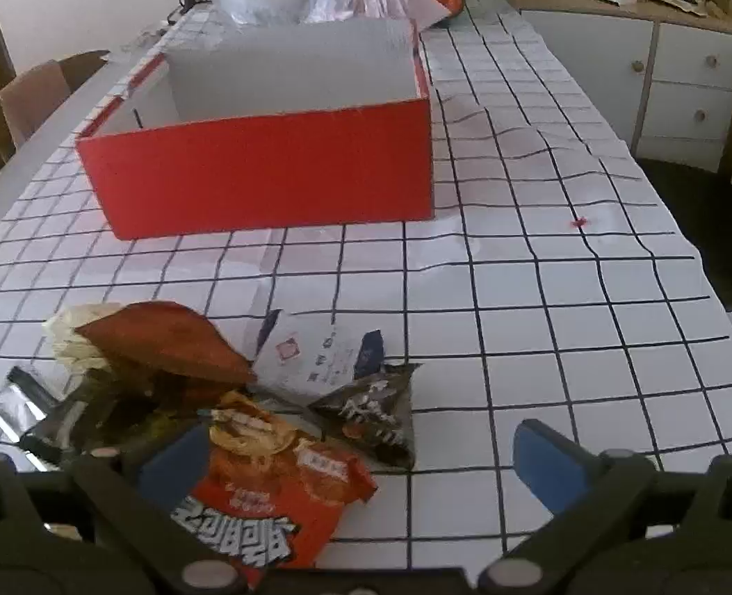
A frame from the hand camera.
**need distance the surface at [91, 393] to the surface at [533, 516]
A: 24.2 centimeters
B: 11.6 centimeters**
A

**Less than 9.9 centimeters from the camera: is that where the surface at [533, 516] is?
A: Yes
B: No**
B

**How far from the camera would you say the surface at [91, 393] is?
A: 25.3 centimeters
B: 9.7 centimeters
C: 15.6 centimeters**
A

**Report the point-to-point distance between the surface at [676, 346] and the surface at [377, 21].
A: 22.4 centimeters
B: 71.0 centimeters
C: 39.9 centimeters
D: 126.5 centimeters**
C

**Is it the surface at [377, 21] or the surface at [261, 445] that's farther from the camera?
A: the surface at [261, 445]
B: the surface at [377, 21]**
B

